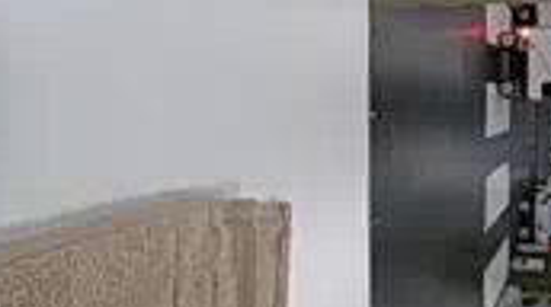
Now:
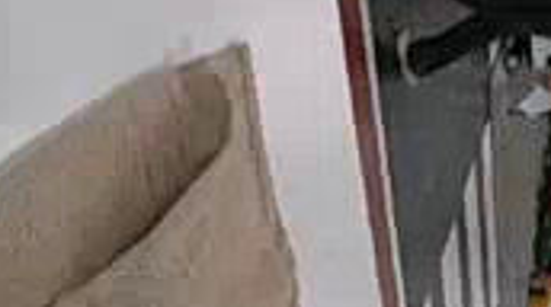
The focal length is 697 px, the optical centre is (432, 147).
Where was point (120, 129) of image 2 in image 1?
[159, 227]
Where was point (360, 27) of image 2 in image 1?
hidden
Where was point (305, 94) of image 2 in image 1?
[334, 266]
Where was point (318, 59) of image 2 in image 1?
[350, 234]
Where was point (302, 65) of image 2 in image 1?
[335, 234]
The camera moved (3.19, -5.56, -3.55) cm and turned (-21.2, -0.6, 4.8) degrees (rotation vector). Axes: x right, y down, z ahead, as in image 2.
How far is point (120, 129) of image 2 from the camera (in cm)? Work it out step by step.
In image 1: (159, 227)
Lens distortion: small
Corrected for the turn = (159, 227) rotated by (21.2, 0.6, -4.8) degrees = (159, -12)
Disparity in y = -12 - 129 = -141 px
Pixels from centre = -12 - 147 = -159 px
Depth = (focal length · move down - pixels from centre · move ahead) / disparity = (697 · (-5.56) - (-159) · (-3.55)) / (-141) = (-3875.32 - 564.45) / (-141) = -4439.77 / (-141) = 31.5 cm
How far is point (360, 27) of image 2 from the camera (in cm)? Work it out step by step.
In image 1: hidden, so can't triangulate
Estimated depth ≈ 314.0 cm
